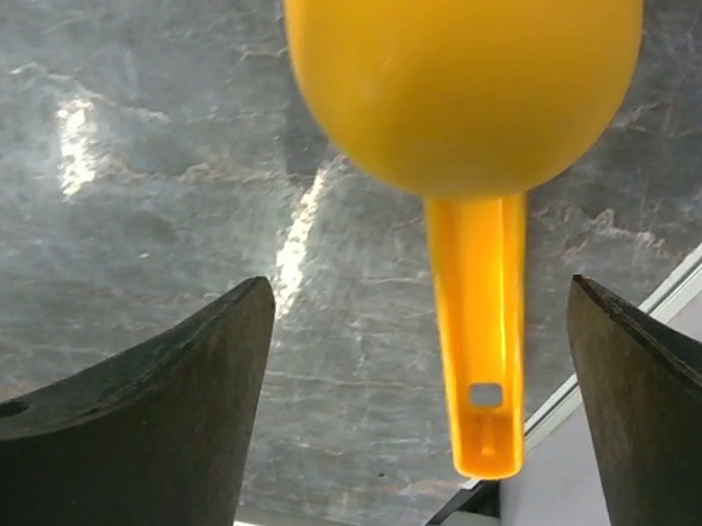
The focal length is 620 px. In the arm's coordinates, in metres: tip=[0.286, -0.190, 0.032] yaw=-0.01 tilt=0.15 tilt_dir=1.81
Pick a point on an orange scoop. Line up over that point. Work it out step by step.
Orange scoop: pixel (459, 17)
Going straight down, the gripper lands at: (421, 230)
Offset right in the image ~ 0.007 m
Offset up in the image ~ 0.079 m
Image right, in the arm's axes = (cos(yaw), sin(yaw)) = (cos(-0.01), sin(-0.01)) = (1.000, -0.010)
Image up, in the arm's axes = (-sin(yaw), cos(yaw)) = (0.010, 1.000)
Move = offset right * image right + offset up * image up = 0.007 * (1.000, -0.010) + 0.079 * (0.010, 1.000) = (0.008, 0.079) m
Goal = tip + move = (0.286, -0.190) + (0.008, 0.079) = (0.294, -0.111) m
Distance to move = sqrt(0.008**2 + 0.079**2) = 0.079 m
Lined up already (within 0.02 m)? 0.079 >= 0.02, so no
